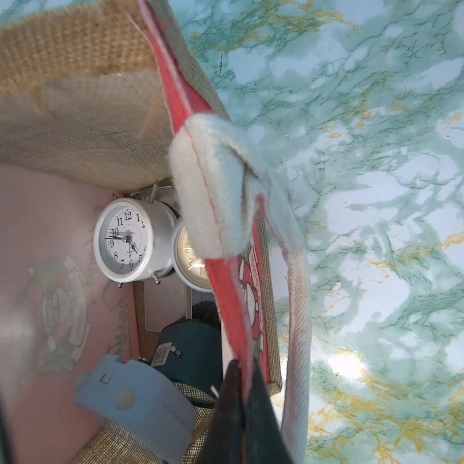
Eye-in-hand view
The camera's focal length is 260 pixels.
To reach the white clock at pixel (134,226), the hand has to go left.
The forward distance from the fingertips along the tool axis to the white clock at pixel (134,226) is one hundred eighty-one millimetres.
